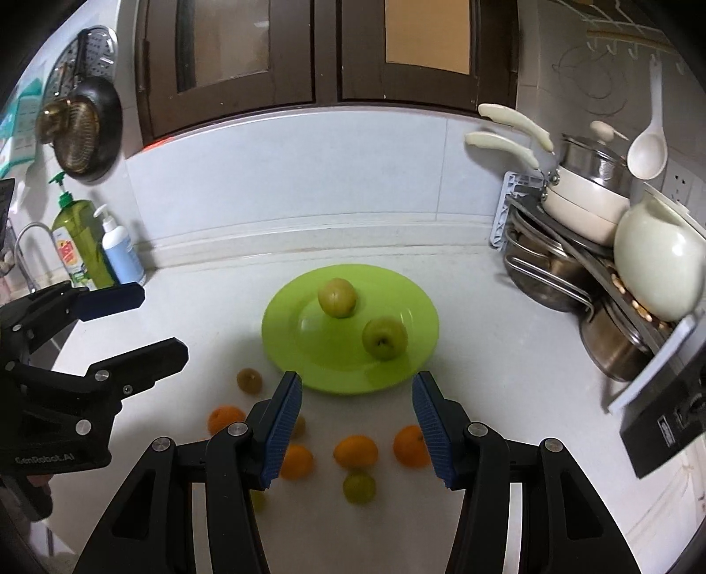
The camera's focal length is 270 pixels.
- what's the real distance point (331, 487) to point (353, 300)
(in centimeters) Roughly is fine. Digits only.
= 22
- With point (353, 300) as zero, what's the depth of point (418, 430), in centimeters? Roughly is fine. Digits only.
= -12
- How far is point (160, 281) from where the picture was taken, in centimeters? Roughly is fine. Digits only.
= 44
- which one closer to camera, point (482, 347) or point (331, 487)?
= point (331, 487)
